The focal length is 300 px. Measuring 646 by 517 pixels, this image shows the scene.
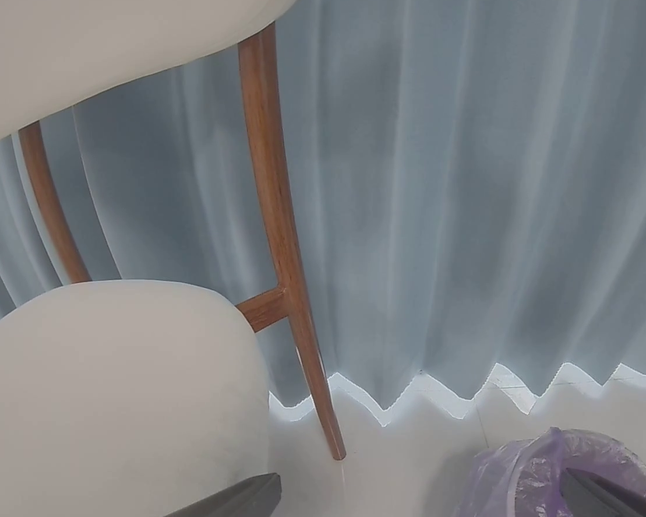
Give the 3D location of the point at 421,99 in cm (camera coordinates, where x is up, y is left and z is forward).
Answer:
(19.0, -10.3, 33.3)

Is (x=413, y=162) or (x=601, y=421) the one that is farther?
(x=601, y=421)

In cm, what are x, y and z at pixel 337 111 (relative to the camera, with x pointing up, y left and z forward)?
(19.2, -1.1, 39.2)

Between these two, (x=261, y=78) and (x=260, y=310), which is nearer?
(x=261, y=78)

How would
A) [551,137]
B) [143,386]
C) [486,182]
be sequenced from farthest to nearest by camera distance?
[486,182], [551,137], [143,386]

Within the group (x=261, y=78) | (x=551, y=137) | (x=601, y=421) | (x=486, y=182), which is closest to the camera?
(x=261, y=78)

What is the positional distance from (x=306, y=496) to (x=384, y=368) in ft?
0.93

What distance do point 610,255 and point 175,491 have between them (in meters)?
0.64

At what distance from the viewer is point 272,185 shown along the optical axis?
259mm

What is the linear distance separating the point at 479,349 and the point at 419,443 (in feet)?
0.77

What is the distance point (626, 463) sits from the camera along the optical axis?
8.49 inches

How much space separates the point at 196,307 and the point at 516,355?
2.144ft

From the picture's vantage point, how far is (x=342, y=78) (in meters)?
0.37

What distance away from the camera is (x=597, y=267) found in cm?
40.5

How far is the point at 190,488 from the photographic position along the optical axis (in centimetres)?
10.3

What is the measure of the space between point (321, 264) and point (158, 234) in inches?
10.42

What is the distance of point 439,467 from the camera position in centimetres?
45.4

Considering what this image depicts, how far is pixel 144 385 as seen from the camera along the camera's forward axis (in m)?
0.15

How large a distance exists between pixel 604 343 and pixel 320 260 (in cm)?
70.0

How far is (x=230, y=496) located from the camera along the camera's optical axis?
0.219 feet

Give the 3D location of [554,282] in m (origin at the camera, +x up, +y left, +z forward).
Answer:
(-0.028, -0.434, 0.465)

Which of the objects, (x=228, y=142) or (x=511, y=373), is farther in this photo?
(x=511, y=373)

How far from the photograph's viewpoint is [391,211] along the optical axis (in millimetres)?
386
